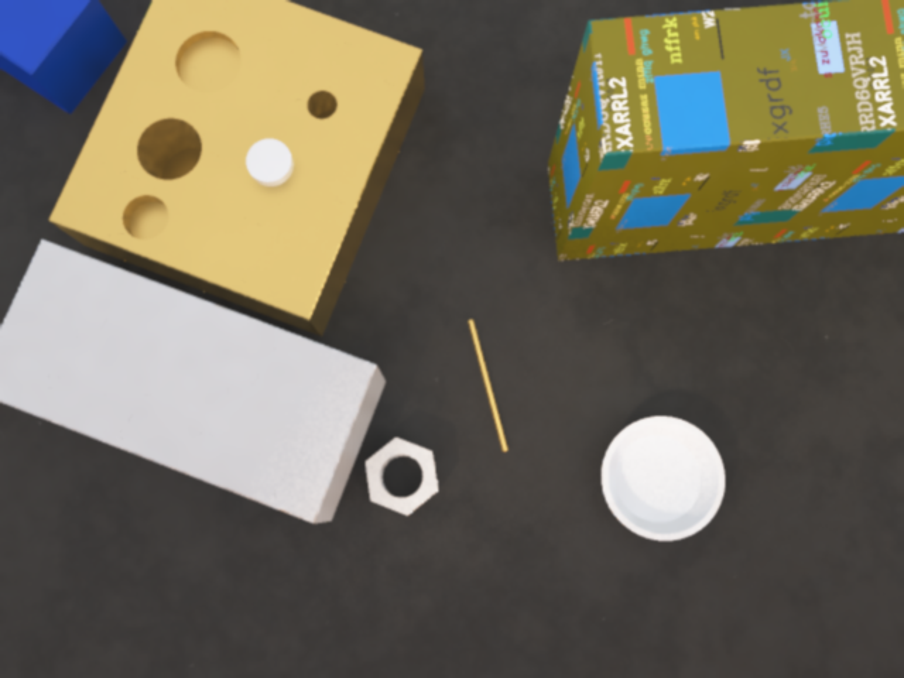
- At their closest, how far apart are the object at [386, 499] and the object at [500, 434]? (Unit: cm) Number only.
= 3.3
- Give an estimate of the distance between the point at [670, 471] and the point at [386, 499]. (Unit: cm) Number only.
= 13.9
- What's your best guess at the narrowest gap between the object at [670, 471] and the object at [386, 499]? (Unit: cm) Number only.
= 7.8
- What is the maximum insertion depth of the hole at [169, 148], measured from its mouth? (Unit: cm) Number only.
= 4.0
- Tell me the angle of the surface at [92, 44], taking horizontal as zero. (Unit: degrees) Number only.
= 90
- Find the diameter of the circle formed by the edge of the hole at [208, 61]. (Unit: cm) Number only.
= 3.2
